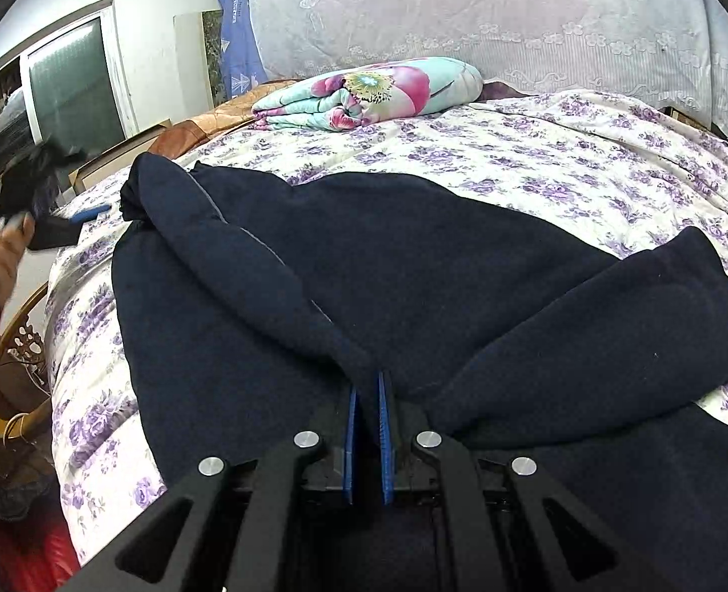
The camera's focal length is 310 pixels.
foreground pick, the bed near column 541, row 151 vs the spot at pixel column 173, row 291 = spot at pixel column 173, row 291
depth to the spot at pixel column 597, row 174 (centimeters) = 31.2
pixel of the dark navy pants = column 391, row 262
